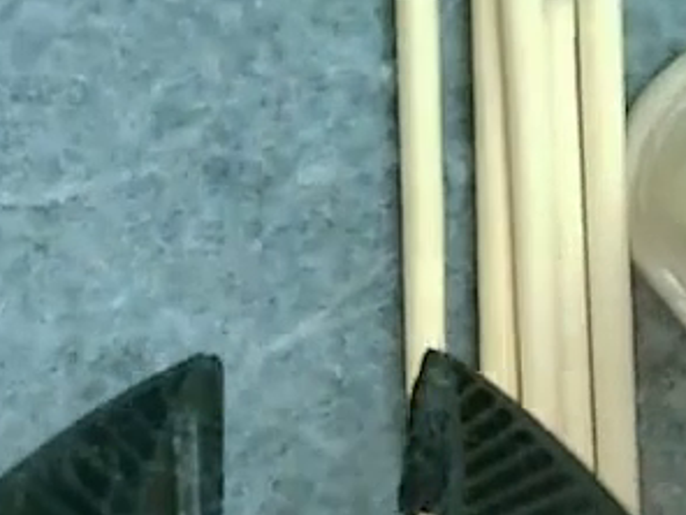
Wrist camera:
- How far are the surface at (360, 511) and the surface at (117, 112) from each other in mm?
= 68
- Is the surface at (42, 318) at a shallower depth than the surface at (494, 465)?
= No
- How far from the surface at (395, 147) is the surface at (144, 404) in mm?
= 54
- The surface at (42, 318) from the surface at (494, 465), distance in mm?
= 71
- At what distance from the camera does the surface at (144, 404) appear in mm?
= 115
